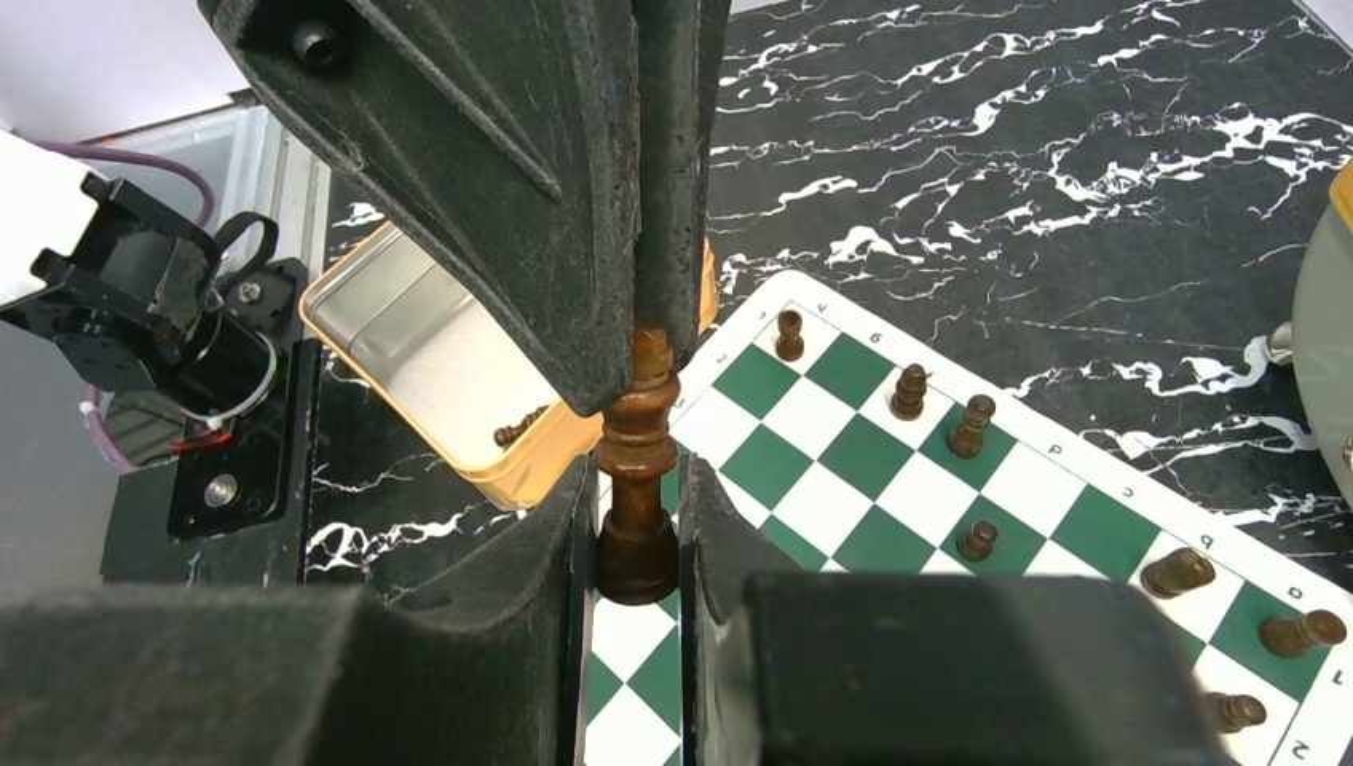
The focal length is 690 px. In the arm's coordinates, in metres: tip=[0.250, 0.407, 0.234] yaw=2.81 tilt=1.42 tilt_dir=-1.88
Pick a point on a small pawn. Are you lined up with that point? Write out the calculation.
Small pawn: at (908, 398)
Spot straight below the gripper: (641, 472)
Error right in the picture ≈ 0.103 m
Error up in the picture ≈ 0.116 m
Picture right, in the arm's axes = (cos(yaw), sin(yaw)) = (cos(2.81), sin(2.81)) = (-0.946, 0.326)
Picture up, in the arm's axes = (-sin(yaw), cos(yaw)) = (-0.326, -0.946)
Move = error right × picture right + error up × picture up = 0.103 × (-0.946, 0.326) + 0.116 × (-0.326, -0.946) = (-0.135, -0.076) m
Target = tip + move = (0.250, 0.407) + (-0.135, -0.076) = (0.115, 0.331) m
Distance to move = √((-0.135)² + (-0.076)²) = 0.155 m
Lined up (within 0.02 m)? 0.155 ≥ 0.02, so no
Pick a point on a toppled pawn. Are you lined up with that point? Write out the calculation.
Toppled pawn: at (1181, 573)
Spot straight below the gripper: (641, 472)
Error right in the picture ≈ 0.198 m
Error up in the picture ≈ 0.018 m, after correcting for the viewing angle (in raw pixels, the point is below the landing spot)
Picture right, in the arm's axes = (cos(yaw), sin(yaw)) = (cos(2.81), sin(2.81)) = (-0.946, 0.326)
Picture up, in the arm's axes = (-sin(yaw), cos(yaw)) = (-0.326, -0.946)
Move = error right × picture right + error up × picture up = 0.198 × (-0.946, 0.326) + 0.018 × (-0.326, -0.946) = (-0.193, 0.048) m
Target = tip + move = (0.250, 0.407) + (-0.193, 0.048) = (0.057, 0.455) m
Distance to move = √((-0.193)² + 0.048²) = 0.199 m
Lined up (within 0.02 m)? 0.199 ≥ 0.02, so no
